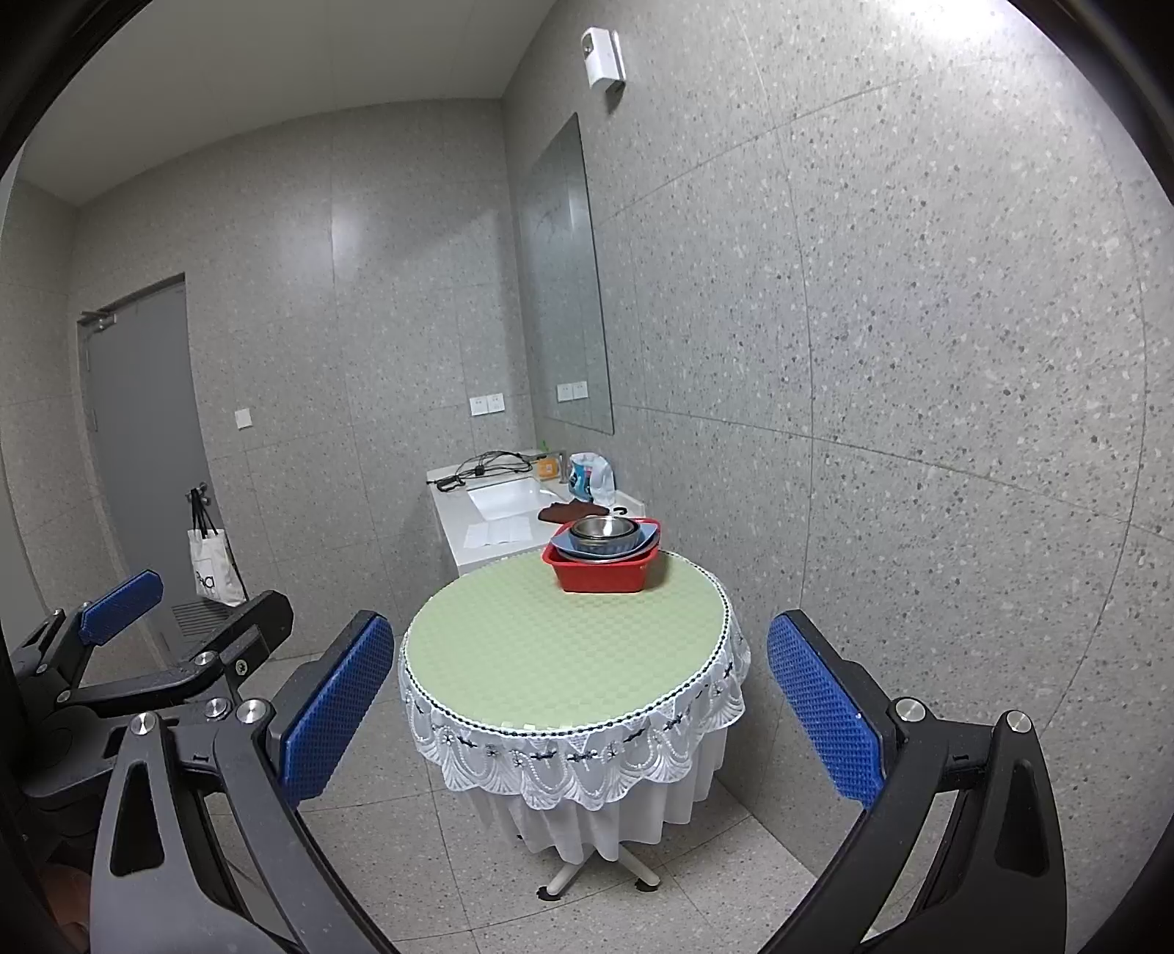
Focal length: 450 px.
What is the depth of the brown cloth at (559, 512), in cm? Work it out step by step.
Actual span ≈ 20.7 cm
Edges: (538, 517), (599, 505)
Span in the image = sqrt((599 - 538)^2 + (517 - 505)^2) = 62 px
Depth = focal length * actual span / span in the image = 450 * 20.7 / 62 = 150.2 cm
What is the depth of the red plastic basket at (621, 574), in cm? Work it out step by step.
Actual span ≈ 18.1 cm
Edges: (554, 569), (650, 565)
Span in the image = sqrt((650 - 554)^2 + (569 - 565)^2) = 96 px
Depth = focal length * actual span / span in the image = 450 * 18.1 / 96 = 84.8 cm
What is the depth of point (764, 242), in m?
0.697
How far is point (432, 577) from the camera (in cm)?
232.2
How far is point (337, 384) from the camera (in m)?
1.942
